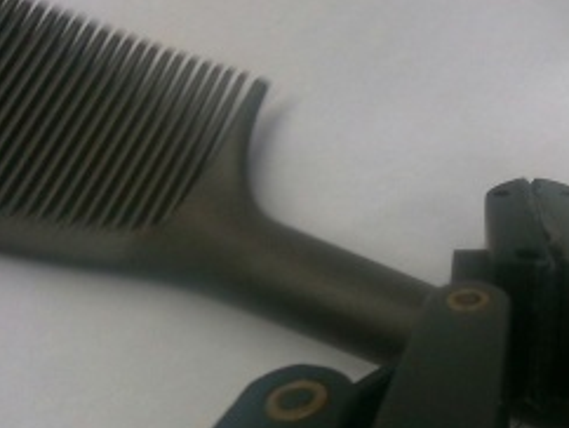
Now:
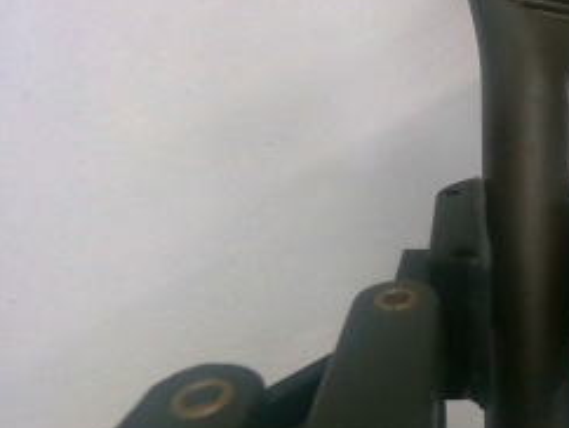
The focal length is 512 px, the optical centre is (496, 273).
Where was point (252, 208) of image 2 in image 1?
out of view
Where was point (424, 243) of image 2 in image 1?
[260, 355]
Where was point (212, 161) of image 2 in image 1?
out of view
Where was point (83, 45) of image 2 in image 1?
out of view
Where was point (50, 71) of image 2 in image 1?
out of view
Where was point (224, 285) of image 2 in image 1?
out of view
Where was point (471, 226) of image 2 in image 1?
on the gripper
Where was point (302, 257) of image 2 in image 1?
[25, 420]
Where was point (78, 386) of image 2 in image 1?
out of view
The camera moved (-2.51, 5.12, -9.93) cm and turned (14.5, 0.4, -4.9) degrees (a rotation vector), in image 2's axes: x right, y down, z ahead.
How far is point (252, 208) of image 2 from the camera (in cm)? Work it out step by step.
In image 1: out of view, so can't triangulate
Depth by eye ≈ 19.3 cm
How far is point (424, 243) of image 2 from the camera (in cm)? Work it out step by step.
In image 1: (260, 355)
Lens distortion: small
Without the rotation = (260, 355) rotated by (-14.5, -0.4, 4.9) degrees = (226, 474)
Shift in y = 474 - 243 = 231 px
Pixels from centre = 474 - 273 = 201 px
Depth = (focal length · move down - pixels from centre · move ahead) / shift = (512 · 5.12 - 201 · (-9.93)) / 231 = (2621.44 - (-1995.93)) / 231 = 4617.37 / 231 = 20.0 cm
